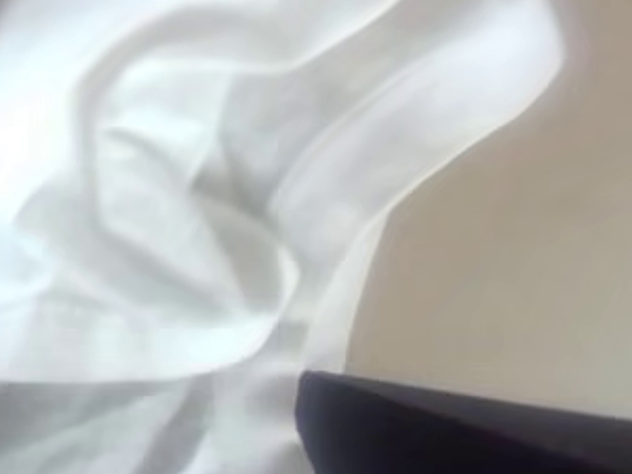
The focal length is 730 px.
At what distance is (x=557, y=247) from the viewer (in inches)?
8.63

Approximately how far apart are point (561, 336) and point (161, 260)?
132mm

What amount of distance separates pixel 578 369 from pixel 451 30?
0.114m

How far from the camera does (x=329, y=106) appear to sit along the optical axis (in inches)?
8.24

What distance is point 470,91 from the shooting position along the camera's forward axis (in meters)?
0.204

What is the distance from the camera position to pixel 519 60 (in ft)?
0.658

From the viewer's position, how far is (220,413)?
23.9 cm

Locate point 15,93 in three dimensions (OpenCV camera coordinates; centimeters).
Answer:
(-6.8, -3.4, 15.5)

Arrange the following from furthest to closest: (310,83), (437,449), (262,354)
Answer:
(262,354) > (310,83) > (437,449)

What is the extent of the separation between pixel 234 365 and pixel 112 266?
0.055 m

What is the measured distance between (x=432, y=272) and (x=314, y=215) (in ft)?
0.137

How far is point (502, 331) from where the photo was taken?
0.229 m

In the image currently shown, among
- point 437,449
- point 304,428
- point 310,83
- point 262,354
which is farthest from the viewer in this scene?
point 262,354

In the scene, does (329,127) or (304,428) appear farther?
(329,127)

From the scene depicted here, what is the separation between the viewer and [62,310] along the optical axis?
0.214 metres

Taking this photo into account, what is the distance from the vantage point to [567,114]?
209 millimetres

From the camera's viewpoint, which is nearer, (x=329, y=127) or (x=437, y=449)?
(x=437, y=449)

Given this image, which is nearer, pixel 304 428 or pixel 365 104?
pixel 304 428

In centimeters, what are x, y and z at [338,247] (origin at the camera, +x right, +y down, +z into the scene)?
(0.7, 0.3, 22.6)

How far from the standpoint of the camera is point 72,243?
0.206m

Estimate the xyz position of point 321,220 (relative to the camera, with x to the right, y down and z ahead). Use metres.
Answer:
(0.002, -0.005, 0.224)

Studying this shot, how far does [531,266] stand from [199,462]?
0.128 m

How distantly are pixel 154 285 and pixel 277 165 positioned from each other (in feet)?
0.173
